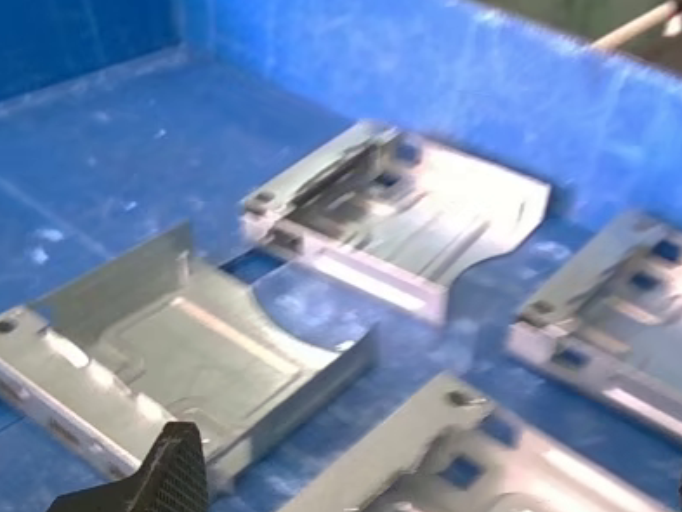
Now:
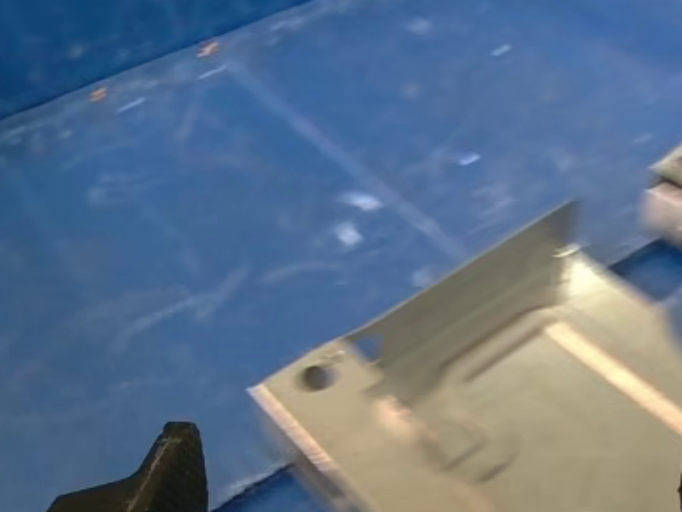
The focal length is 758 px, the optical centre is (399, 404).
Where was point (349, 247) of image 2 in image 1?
[40, 263]
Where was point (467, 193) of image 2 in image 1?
[128, 226]
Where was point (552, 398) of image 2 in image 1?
[173, 340]
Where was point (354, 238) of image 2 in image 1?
[44, 258]
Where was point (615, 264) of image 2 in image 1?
[224, 265]
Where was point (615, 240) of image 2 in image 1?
[226, 251]
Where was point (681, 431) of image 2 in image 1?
[251, 350]
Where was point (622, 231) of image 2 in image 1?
[230, 245]
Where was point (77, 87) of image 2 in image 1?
out of view
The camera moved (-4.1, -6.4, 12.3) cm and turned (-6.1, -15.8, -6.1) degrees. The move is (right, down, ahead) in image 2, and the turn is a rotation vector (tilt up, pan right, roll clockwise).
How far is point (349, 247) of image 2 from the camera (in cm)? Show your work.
In image 1: (40, 263)
Lens distortion: small
With the camera's turn undone = (40, 263) rotated by (6.1, 15.8, 6.1) degrees = (285, 168)
Parallax in y = 168 - 247 = -79 px
Pixels from centre = 168 - 404 = -236 px
Depth = (focal length * move down - pixels from centre * move ahead) / parallax = (758 * (-6.4) - (-236) * 12.3) / (-79) = (-4851.2 - (-2902.8)) / (-79) = -1948.4 / (-79) = 24.7 cm
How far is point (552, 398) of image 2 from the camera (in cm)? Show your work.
In image 1: (173, 340)
Lens distortion: small
With the camera's turn undone = (173, 340) rotated by (6.1, 15.8, 6.1) degrees = (398, 249)
Parallax in x = 398 - 552 = -154 px
Pixels from centre = 398 - 399 = -1 px
Depth = (focal length * move right - pixels from centre * move ahead) / parallax = (758 * (-4.1) - (-1) * 12.3) / (-154) = (-3107.8 - (-12.3)) / (-154) = -3095.5 / (-154) = 20.1 cm
